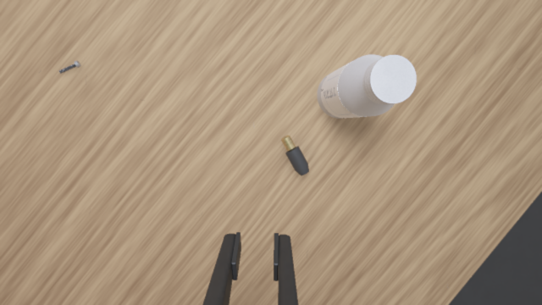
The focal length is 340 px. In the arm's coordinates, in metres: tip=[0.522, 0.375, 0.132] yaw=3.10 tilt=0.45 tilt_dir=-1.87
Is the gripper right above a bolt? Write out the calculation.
Bolt: at (70, 67)
Spot straight below the gripper: (248, 185)
Offset right in the picture ≈ -0.154 m
Offset up in the picture ≈ 0.105 m
Picture right, in the arm's axes = (cos(yaw), sin(yaw)) = (cos(3.10), sin(3.10)) = (-0.999, 0.042)
Picture up, in the arm's axes = (-sin(yaw), cos(yaw)) = (-0.042, -0.999)
Move = offset right × picture right + offset up × picture up = -0.154 × (-0.999, 0.042) + 0.105 × (-0.042, -0.999) = (0.149, -0.111) m
Goal = tip + move = (0.522, 0.375) + (0.149, -0.111) = (0.671, 0.264) m
Length of the move = √(0.149² + (-0.111)²) = 0.186 m
Lined up (within 0.02 m)? 0.186 ≥ 0.02, so no
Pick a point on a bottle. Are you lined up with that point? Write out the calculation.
Bottle: at (367, 86)
Spot straight below the gripper: (248, 185)
Offset right in the picture ≈ 0.072 m
Offset up in the picture ≈ 0.082 m
Picture right, in the arm's axes = (cos(yaw), sin(yaw)) = (cos(3.10), sin(3.10)) = (-0.999, 0.042)
Picture up, in the arm's axes = (-sin(yaw), cos(yaw)) = (-0.042, -0.999)
Move = offset right × picture right + offset up × picture up = 0.072 × (-0.999, 0.042) + 0.082 × (-0.042, -0.999) = (-0.075, -0.079) m
Goal = tip + move = (0.522, 0.375) + (-0.075, -0.079) = (0.447, 0.296) m
Length of the move = √((-0.075)² + (-0.079)²) = 0.109 m
Lined up (within 0.02 m)? 0.109 ≥ 0.02, so no
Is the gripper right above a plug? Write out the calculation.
Plug: at (295, 156)
Spot straight below the gripper: (248, 185)
Offset right in the picture ≈ 0.043 m
Offset up in the picture ≈ 0.029 m
Picture right, in the arm's axes = (cos(yaw), sin(yaw)) = (cos(3.10), sin(3.10)) = (-0.999, 0.042)
Picture up, in the arm's axes = (-sin(yaw), cos(yaw)) = (-0.042, -0.999)
Move = offset right × picture right + offset up × picture up = 0.043 × (-0.999, 0.042) + 0.029 × (-0.042, -0.999) = (-0.044, -0.027) m
Goal = tip + move = (0.522, 0.375) + (-0.044, -0.027) = (0.478, 0.348) m
Length of the move = √((-0.044)² + (-0.027)²) = 0.052 m
Lined up (within 0.02 m)? 0.052 ≥ 0.02, so no
